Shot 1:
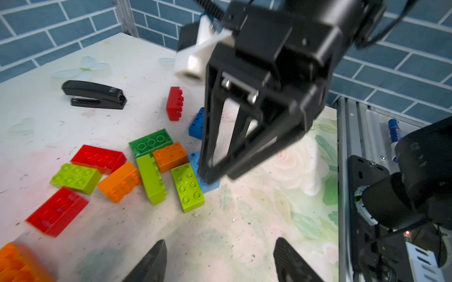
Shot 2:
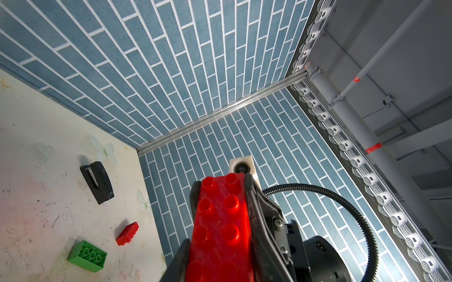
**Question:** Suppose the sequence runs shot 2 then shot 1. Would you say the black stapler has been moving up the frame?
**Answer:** Yes

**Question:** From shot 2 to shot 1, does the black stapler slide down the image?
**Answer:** No

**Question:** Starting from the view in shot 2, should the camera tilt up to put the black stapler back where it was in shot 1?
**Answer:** No

